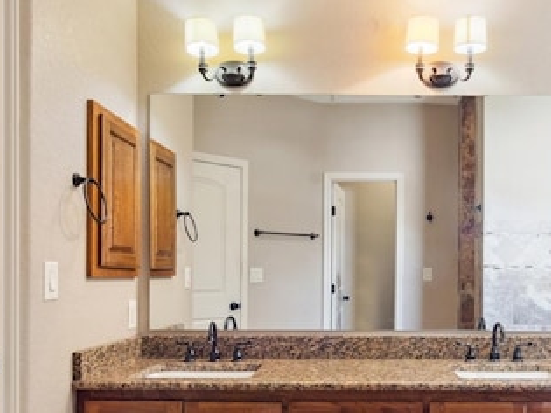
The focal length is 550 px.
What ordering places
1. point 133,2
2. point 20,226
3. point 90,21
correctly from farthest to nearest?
point 133,2
point 90,21
point 20,226

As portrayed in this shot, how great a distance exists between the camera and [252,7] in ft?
8.90

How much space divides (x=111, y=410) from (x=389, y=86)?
5.85 ft

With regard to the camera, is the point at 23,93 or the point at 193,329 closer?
the point at 23,93

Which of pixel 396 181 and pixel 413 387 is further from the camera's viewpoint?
pixel 396 181

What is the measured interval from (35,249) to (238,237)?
949mm

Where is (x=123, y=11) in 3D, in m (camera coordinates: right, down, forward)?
(-0.62, -0.82, 2.62)

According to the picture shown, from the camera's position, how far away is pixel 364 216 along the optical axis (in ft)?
8.27

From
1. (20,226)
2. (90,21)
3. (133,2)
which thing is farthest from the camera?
(133,2)

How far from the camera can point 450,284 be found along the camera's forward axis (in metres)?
2.41

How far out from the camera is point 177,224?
265cm

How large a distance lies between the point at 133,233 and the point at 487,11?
1879 millimetres

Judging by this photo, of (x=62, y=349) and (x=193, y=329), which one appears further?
(x=193, y=329)

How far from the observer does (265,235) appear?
8.56 ft

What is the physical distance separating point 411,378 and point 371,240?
0.75m

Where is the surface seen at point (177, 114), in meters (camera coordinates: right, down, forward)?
(-0.43, -0.41, 2.73)

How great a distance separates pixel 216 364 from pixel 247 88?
1.26m

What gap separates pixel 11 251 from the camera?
1819mm

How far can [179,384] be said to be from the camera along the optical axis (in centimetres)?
199

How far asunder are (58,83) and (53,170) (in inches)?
11.8

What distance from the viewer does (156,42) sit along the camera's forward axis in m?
2.75

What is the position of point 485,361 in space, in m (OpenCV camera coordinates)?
(0.92, 0.68, 2.26)

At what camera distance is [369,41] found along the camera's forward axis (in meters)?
2.62
